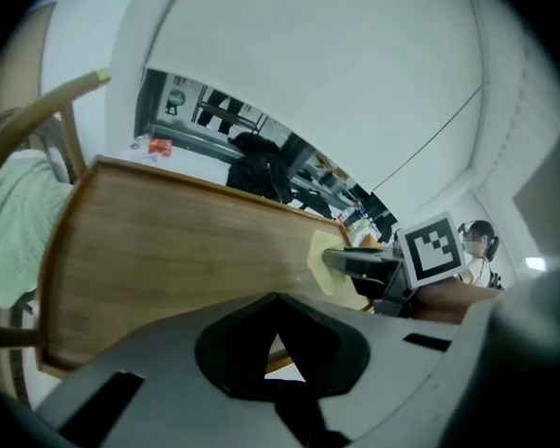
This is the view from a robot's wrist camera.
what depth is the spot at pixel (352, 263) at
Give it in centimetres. It's 19.2 cm away.
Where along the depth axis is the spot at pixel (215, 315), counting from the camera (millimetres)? I'd say 63 mm.
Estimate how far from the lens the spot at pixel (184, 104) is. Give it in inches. About 36.5 in.
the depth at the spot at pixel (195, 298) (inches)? The camera is 5.8 in from the spot at pixel (195, 298).
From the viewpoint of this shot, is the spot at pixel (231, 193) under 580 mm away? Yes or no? yes
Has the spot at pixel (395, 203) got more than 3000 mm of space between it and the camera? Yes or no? no
